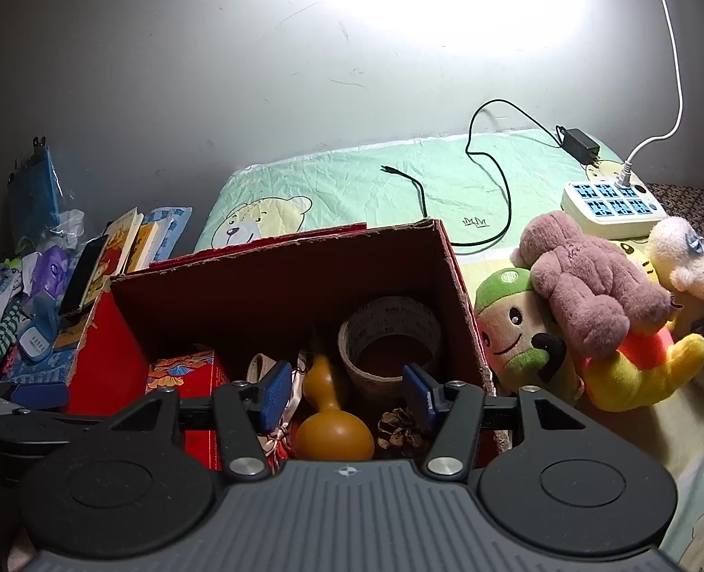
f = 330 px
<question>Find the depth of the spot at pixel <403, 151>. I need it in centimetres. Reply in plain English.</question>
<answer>Estimated at 56.1 cm.</answer>
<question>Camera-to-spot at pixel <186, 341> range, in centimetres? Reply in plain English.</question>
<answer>31.3 cm, roughly.</answer>
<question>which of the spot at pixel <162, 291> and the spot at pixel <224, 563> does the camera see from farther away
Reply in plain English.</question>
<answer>The spot at pixel <162, 291> is the more distant one.</answer>
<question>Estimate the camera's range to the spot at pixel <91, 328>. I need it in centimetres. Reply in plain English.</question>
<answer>Roughly 22.3 cm.</answer>
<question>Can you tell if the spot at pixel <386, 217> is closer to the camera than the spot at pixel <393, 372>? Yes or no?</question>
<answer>no</answer>
